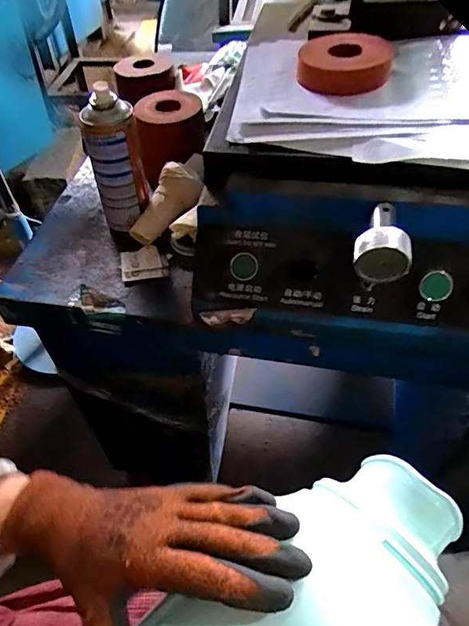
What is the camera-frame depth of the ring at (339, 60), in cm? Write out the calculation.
Opposite edges: (297, 64), (391, 64)
True span parallel to the image plane ~ 10.1 cm
Span in pixels = 391 - 297 = 94 px
Focal length ~ 440 px
Depth = focal length * true span / span in pixels = 440 * 10.1 / 94 = 47.3 cm
